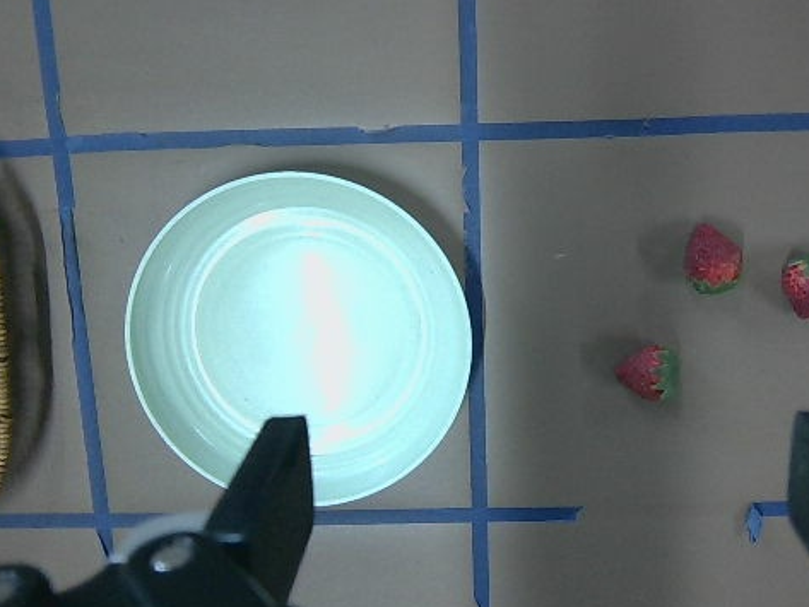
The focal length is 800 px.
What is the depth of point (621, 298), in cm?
46.8
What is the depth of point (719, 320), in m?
0.470
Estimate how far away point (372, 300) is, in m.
0.464
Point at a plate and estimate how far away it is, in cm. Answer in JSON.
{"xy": [293, 293], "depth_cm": 46.5}
